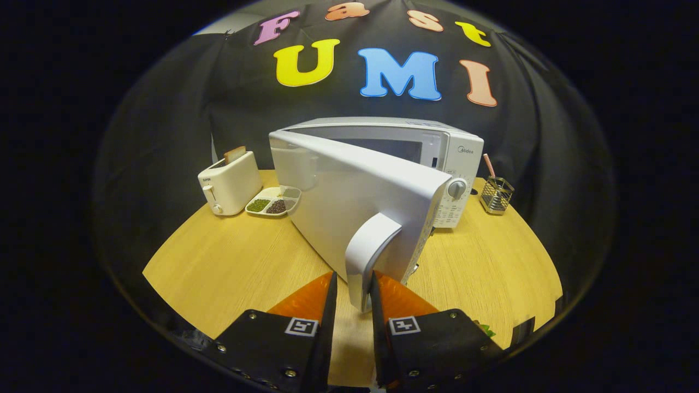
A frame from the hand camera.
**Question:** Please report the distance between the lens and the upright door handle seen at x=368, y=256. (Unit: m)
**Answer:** Estimated at 0.114 meters.

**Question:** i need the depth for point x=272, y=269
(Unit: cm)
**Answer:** The depth is 30.2 centimeters.

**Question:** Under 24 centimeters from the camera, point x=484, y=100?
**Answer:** No

